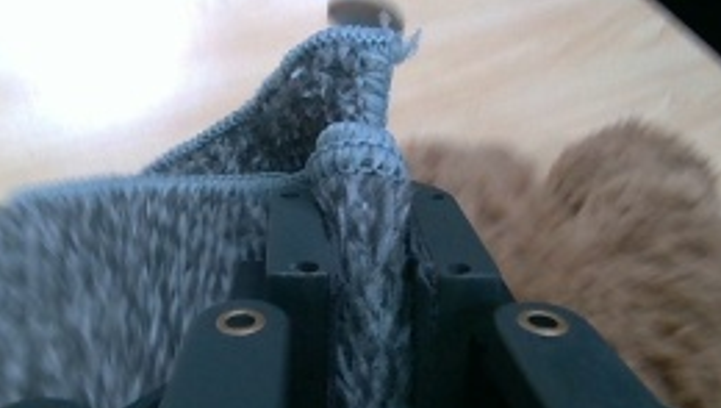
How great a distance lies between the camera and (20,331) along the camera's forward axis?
0.114 metres

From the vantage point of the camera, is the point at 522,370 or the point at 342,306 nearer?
the point at 522,370

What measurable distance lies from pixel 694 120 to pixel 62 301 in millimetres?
410

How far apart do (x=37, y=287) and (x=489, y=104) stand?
0.293m

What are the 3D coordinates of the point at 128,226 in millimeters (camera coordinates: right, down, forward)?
(-51, 5, 130)

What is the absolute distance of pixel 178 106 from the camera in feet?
0.975

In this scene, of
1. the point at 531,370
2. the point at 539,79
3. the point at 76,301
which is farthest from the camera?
the point at 539,79

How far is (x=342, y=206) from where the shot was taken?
0.328ft

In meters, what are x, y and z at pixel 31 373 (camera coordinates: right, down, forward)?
(-0.063, 0.032, 0.109)

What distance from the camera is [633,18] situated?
0.474m

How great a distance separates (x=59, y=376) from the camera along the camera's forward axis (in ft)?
0.361

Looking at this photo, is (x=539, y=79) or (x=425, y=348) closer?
(x=425, y=348)

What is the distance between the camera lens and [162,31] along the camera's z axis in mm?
326

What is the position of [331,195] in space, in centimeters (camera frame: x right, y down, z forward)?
(-0.5, -0.1, 10.2)

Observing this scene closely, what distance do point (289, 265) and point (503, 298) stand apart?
0.100 feet

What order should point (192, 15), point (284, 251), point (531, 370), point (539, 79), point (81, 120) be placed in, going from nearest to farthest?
point (531, 370)
point (284, 251)
point (81, 120)
point (192, 15)
point (539, 79)

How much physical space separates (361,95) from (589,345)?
80mm

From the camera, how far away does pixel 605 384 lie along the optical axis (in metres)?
0.066

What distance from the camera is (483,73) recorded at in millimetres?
383

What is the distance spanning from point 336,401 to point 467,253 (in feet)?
0.094

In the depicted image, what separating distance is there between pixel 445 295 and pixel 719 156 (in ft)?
1.240

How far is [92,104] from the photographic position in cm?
28.3
